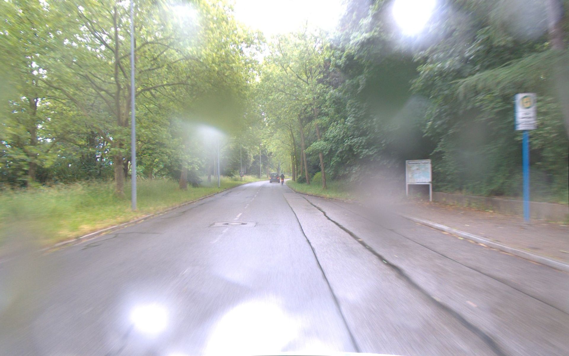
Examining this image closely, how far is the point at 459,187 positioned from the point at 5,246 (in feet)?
56.9

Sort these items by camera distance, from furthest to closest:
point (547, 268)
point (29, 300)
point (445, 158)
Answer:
point (445, 158) → point (547, 268) → point (29, 300)

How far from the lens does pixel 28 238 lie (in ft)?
35.6

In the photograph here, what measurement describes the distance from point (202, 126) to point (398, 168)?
28.4 meters

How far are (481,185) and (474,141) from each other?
215cm

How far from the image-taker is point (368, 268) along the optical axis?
26.5ft

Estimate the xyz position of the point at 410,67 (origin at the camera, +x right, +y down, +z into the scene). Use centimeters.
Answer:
(688, -583, 2716)

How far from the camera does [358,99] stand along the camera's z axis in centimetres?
2821

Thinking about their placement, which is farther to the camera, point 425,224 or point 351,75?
point 351,75

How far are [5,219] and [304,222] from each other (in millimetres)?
8981

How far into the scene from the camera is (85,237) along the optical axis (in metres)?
12.4

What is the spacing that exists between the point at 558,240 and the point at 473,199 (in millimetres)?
8597

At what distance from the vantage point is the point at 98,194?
21591 mm

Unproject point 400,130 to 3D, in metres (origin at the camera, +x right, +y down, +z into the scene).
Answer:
(5.35, -2.02, 22.98)

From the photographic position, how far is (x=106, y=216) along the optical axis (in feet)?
51.5

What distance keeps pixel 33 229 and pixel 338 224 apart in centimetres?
873

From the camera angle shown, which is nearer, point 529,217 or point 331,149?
point 529,217

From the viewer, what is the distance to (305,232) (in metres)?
13.4

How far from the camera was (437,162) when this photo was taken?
22.2 metres

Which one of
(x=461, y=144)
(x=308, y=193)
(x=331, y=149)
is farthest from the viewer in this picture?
(x=308, y=193)

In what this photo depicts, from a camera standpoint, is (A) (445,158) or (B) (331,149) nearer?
(A) (445,158)

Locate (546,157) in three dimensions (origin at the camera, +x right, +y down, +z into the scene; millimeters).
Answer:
(7502, -492, 13935)

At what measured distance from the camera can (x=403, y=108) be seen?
22277 mm
